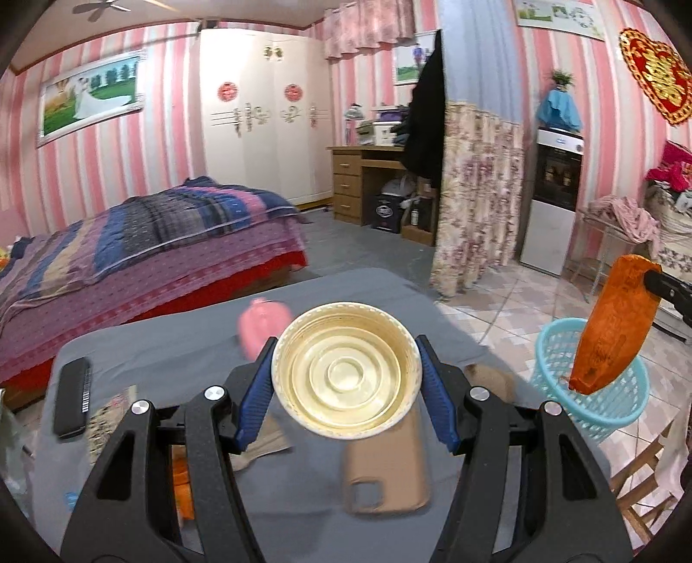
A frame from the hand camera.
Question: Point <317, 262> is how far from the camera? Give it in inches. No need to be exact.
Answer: It's 71 inches away.

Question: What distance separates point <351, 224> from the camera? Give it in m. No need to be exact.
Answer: 2.50 meters from the camera.

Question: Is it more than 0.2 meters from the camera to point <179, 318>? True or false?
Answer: True.

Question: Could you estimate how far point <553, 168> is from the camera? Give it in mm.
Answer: That's 1288 millimeters.

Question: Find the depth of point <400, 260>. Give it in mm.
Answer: Somewhere near 1769 millimeters.

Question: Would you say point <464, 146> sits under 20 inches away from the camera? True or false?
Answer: False.

